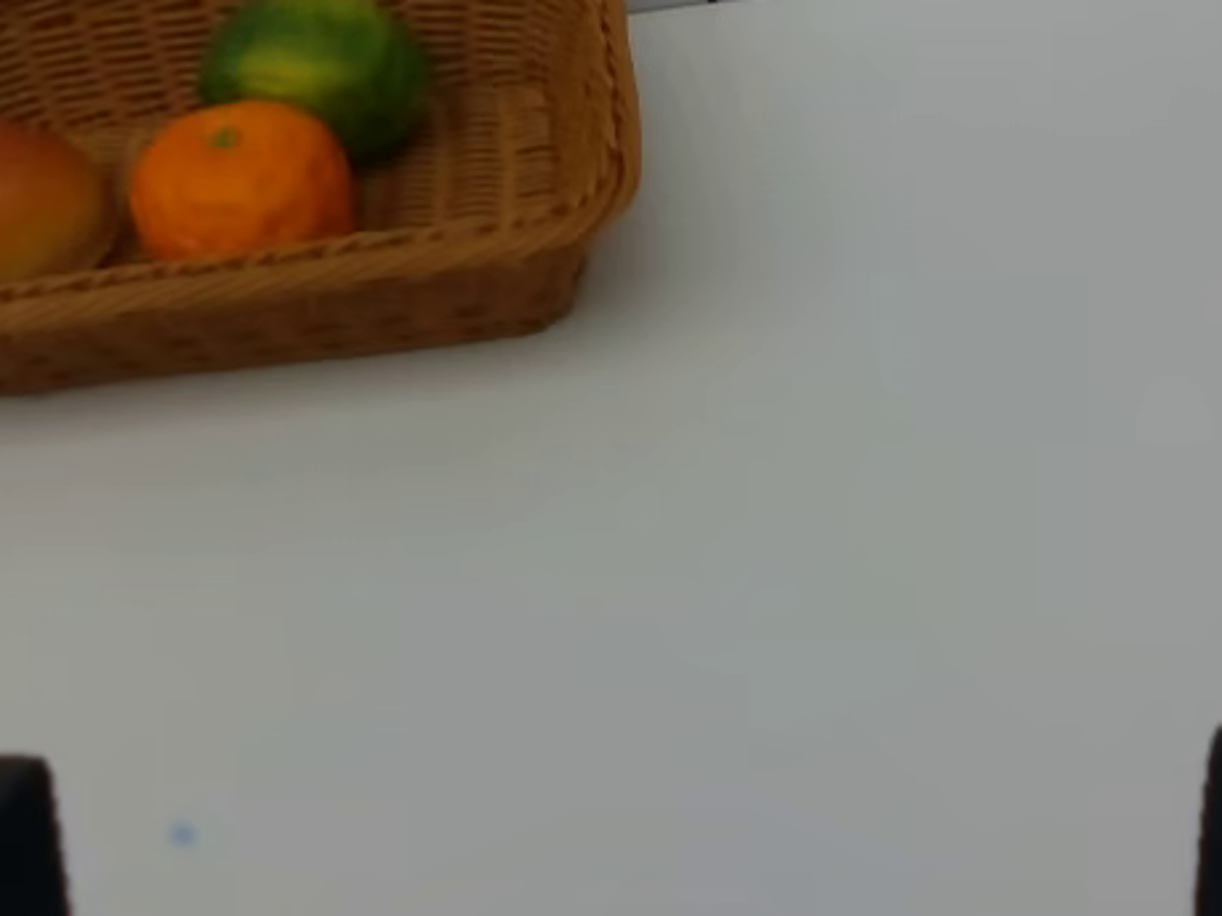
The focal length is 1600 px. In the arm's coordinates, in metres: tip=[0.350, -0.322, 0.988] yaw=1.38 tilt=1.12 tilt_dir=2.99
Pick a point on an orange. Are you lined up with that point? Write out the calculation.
Orange: at (243, 177)
Going straight down, the gripper lands: below the image
Offset right in the image ≈ -0.130 m
Offset up in the image ≈ 0.346 m
Image right, in the arm's axes = (cos(yaw), sin(yaw)) = (cos(1.38), sin(1.38)) = (0.190, 0.982)
Image up, in the arm's axes = (-sin(yaw), cos(yaw)) = (-0.982, 0.190)
Move = offset right × image right + offset up × image up = -0.130 × (0.190, 0.982) + 0.346 × (-0.982, 0.190) = (-0.364, -0.062) m
Target = tip + move = (0.350, -0.322) + (-0.364, -0.062) = (-0.014, -0.384) m
Distance to move = √((-0.364)² + (-0.062)²) = 0.369 m
Lined up (within 0.02 m)? 0.369 ≥ 0.02, so no
